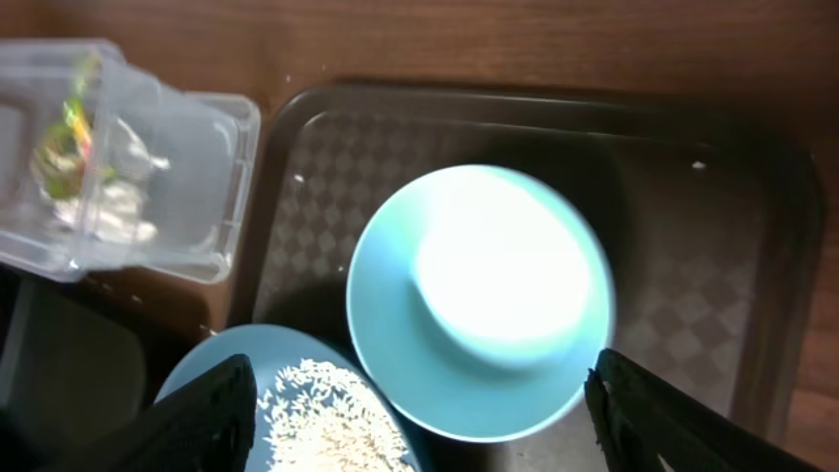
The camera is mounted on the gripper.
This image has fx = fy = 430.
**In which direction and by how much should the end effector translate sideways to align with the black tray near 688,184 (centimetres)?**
Estimate: 12.7 cm to the right.

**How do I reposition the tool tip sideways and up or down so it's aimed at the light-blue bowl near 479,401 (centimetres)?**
Go 3.0 cm to the right and 8.8 cm down.

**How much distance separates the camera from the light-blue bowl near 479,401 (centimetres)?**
About 20.5 cm from the camera.

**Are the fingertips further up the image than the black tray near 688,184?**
No.

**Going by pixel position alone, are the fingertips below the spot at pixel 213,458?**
No.

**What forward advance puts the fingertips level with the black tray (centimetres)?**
Around 11.8 cm to go.

